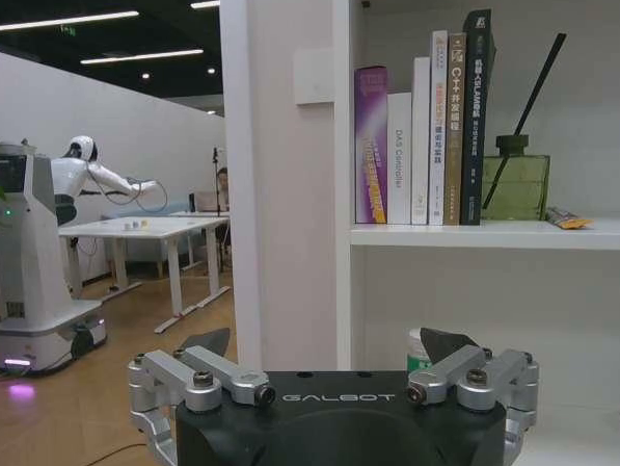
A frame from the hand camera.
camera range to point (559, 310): 0.70m
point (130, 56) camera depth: 5.81m
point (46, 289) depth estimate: 2.32m
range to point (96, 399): 2.09m
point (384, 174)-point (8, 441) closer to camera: Point (384, 174)
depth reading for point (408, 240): 0.50m
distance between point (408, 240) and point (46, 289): 2.48m
